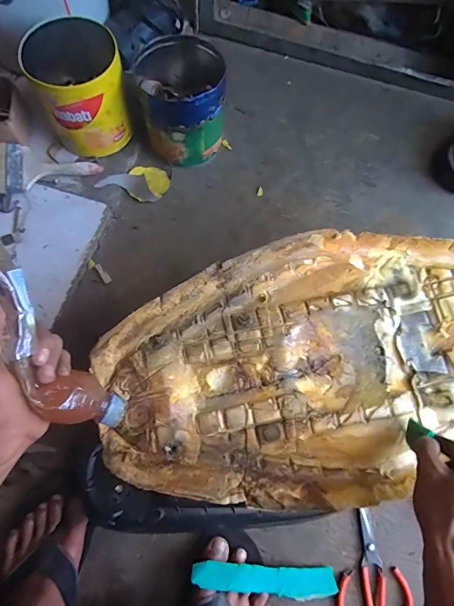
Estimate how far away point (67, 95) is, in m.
0.573
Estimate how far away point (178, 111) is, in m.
0.597
